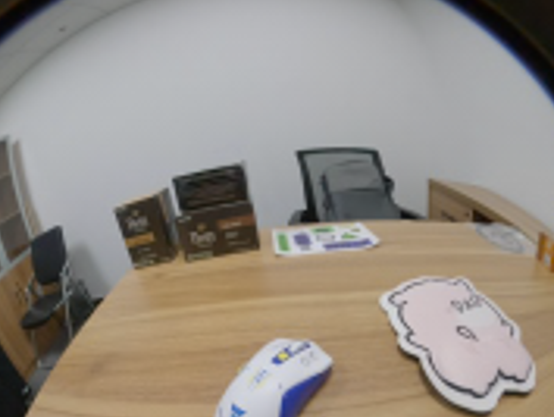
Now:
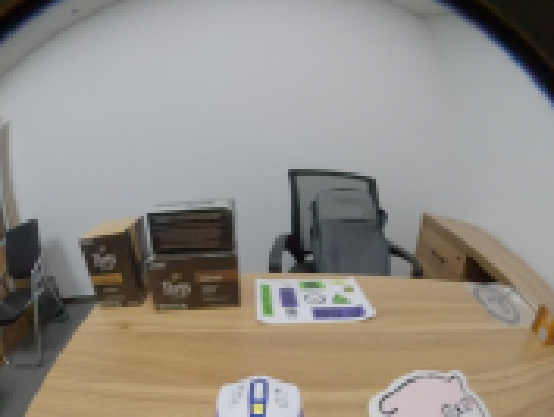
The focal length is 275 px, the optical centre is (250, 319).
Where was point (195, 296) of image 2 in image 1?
[219, 242]
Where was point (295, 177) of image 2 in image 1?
[303, 156]
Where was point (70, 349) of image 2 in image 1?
[108, 300]
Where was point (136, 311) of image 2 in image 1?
[167, 265]
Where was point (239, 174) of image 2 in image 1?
[251, 162]
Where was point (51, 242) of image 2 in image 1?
[77, 248]
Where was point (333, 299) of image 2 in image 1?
[342, 236]
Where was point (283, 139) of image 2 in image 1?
[287, 125]
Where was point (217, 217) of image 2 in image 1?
[232, 173]
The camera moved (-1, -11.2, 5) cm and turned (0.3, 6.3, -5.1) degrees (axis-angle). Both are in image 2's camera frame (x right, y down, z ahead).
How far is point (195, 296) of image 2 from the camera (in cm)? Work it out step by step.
In image 1: (219, 242)
Lens distortion: small
With the camera's turn undone = (219, 242) rotated by (-0.3, -6.3, 5.1) degrees = (195, 238)
Disparity in y = 238 - 296 = -58 px
Pixels from centre = 238 - 319 = -81 px
Depth = (focal length * move down - pixels from centre * move ahead) / disparity = (275 * (-11.2) - (-81) * 5) / (-58) = (-3080 - (-405)) / (-58) = -2675 / (-58) = 46.1 cm
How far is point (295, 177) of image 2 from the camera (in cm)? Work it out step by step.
In image 1: (303, 156)
Lens distortion: too large to triangulate
Estimated depth: about 112.5 cm
